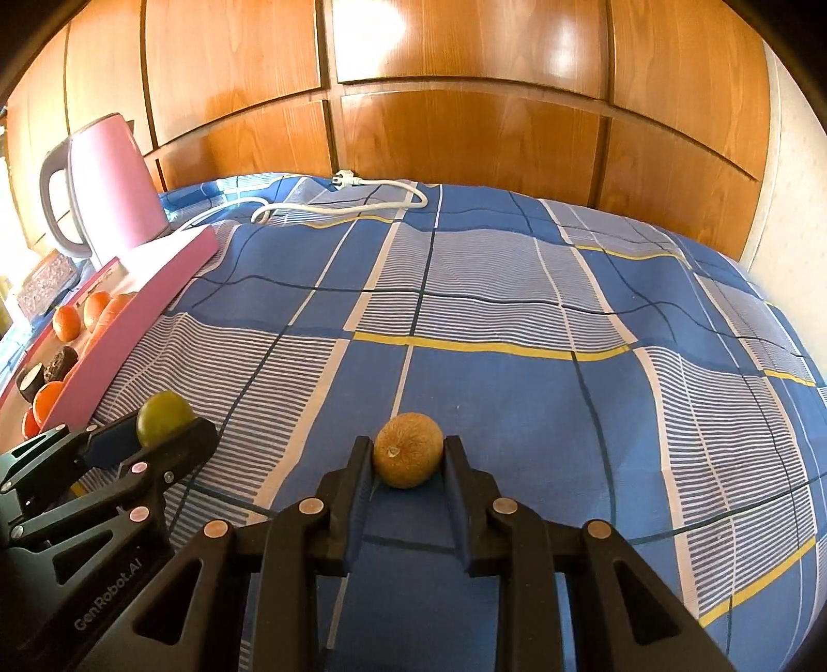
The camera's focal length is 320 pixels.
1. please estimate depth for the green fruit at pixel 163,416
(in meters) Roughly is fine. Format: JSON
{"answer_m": 0.11}
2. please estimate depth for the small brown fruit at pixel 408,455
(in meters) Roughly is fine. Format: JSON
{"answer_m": 0.10}
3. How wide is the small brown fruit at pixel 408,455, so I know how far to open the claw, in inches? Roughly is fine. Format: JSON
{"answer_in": 1}
